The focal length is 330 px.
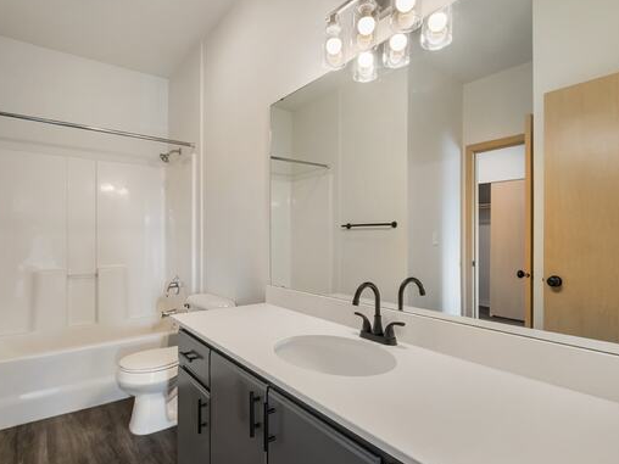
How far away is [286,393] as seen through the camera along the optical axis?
90 cm

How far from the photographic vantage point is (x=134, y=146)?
318 centimetres

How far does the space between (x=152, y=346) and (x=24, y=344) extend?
103 centimetres

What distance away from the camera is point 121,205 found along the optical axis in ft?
10.2

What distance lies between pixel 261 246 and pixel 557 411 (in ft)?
5.11

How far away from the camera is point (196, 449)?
1373 mm

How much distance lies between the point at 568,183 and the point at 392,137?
654 millimetres

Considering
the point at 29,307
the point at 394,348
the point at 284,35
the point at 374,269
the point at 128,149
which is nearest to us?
the point at 394,348

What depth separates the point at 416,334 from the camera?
48.4 inches

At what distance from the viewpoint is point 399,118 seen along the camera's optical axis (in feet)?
4.68

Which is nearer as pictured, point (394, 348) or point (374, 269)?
point (394, 348)

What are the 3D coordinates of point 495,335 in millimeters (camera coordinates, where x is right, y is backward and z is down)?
(555, -1040, 314)

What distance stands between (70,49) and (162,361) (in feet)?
9.15

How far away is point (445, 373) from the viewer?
983mm

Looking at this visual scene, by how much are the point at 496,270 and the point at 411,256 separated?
31cm

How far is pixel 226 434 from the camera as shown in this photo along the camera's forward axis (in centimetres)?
116

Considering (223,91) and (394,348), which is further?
(223,91)

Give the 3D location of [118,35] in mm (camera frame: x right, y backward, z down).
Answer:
(-1560, -2607, -1595)

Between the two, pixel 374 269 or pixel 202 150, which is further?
pixel 202 150

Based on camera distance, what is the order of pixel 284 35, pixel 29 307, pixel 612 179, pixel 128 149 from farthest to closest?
1. pixel 128 149
2. pixel 29 307
3. pixel 284 35
4. pixel 612 179

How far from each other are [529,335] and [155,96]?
3.62m

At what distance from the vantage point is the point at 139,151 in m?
3.22

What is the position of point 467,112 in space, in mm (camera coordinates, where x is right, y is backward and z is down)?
(535, -1192, -408)
